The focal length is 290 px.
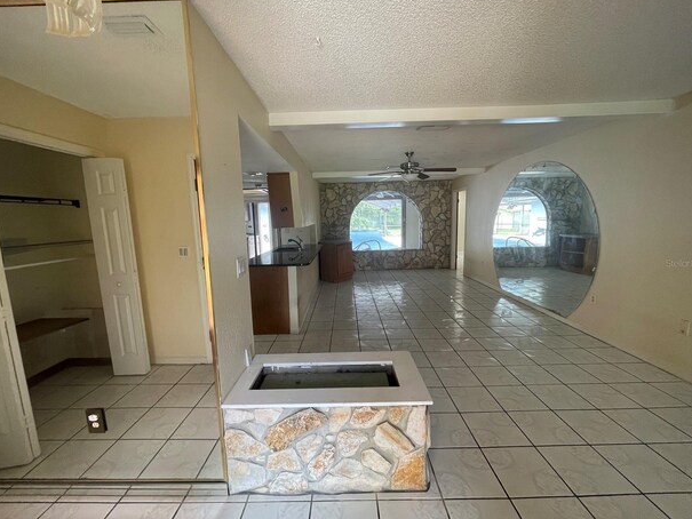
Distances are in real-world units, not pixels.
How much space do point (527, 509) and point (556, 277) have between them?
3506 mm

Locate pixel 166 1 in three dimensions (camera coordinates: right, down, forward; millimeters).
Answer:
(-764, -1096, 1244)

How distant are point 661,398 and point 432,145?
3.39 meters

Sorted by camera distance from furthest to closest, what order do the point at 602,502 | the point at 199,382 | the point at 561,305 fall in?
1. the point at 561,305
2. the point at 199,382
3. the point at 602,502

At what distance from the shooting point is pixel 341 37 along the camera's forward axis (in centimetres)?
153

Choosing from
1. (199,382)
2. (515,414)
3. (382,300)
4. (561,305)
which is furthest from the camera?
(382,300)

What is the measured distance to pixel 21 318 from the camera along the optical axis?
2557 mm

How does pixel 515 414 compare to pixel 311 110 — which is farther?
pixel 311 110

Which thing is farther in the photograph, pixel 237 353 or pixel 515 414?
pixel 515 414

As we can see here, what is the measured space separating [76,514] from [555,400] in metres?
3.09

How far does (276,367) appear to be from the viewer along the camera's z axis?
1.88 m

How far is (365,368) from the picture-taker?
1869 millimetres

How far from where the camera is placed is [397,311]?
4.50 metres

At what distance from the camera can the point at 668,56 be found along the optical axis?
6.03 feet

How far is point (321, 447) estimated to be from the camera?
150cm

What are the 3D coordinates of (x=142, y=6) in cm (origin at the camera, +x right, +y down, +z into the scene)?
(-88, -110, 127)

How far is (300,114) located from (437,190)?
6046mm

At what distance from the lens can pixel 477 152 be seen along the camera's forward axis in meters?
4.53

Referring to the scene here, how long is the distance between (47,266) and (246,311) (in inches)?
89.2

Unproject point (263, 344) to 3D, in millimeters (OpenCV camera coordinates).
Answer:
(-969, 1005, 3402)

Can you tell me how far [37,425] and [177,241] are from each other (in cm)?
161

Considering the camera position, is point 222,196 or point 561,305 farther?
point 561,305

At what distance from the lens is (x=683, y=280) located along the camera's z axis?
249 centimetres
